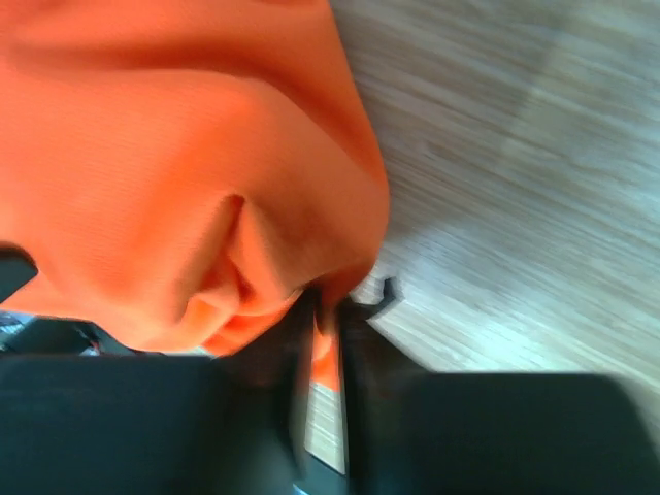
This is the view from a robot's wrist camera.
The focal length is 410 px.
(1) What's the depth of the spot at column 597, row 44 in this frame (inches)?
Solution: 3.3in
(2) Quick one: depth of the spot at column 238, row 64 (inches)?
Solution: 3.7in
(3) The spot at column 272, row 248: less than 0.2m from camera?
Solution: yes
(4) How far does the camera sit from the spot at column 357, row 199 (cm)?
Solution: 11.1cm
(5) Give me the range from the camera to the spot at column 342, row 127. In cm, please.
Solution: 10.7cm
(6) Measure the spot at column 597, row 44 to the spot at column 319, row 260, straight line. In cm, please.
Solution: 8.1cm
